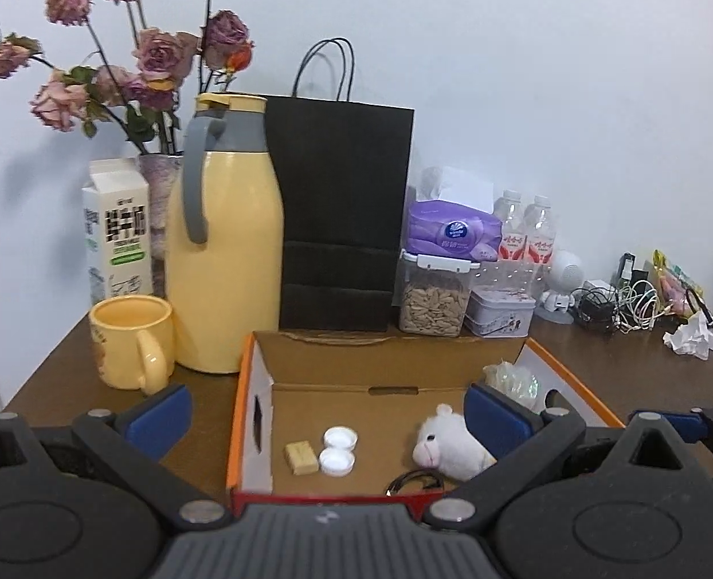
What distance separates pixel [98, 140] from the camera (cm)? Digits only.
58.6

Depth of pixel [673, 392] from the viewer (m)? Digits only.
0.523

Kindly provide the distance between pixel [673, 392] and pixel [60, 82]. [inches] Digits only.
37.0

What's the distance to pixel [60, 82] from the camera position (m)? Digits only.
0.360

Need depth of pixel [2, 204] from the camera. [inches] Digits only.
22.8

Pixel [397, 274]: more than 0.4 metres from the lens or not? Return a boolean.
true

